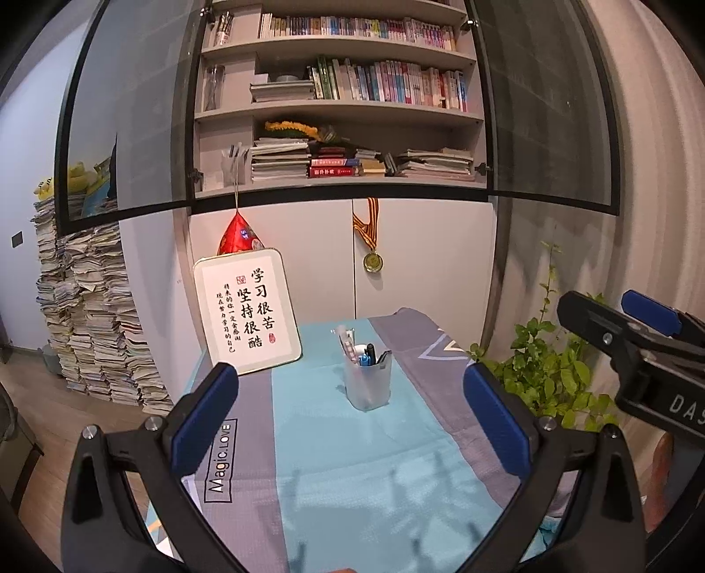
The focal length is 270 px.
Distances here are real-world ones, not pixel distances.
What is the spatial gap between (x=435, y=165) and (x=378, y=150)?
24.3 centimetres

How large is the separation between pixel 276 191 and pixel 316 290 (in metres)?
0.332

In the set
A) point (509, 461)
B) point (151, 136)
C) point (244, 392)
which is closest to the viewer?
point (509, 461)

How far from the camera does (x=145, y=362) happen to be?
0.857m

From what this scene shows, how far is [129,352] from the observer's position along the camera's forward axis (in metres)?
0.831

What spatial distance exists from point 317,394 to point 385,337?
0.776 feet

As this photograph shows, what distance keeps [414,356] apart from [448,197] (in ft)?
1.884

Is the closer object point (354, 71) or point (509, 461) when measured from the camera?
point (509, 461)

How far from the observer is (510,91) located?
652 mm

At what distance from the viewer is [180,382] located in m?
0.818

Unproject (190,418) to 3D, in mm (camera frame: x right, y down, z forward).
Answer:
(-52, 42, 68)

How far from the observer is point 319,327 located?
0.682m

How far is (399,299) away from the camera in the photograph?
0.910 meters

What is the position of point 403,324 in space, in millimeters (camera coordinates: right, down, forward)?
(128, 92, 685)

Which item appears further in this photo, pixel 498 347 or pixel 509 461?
pixel 498 347

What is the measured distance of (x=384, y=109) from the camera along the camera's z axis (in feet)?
2.478

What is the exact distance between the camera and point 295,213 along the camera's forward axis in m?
0.760

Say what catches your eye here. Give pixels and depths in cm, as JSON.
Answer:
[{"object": "cloth", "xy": [441, 353], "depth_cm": 55.0}, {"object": "translucent pen cup", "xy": [368, 381], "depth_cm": 38.2}, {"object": "cabinet", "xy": [423, 265], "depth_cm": 88.4}, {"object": "green plant", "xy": [547, 375], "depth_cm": 58.9}]
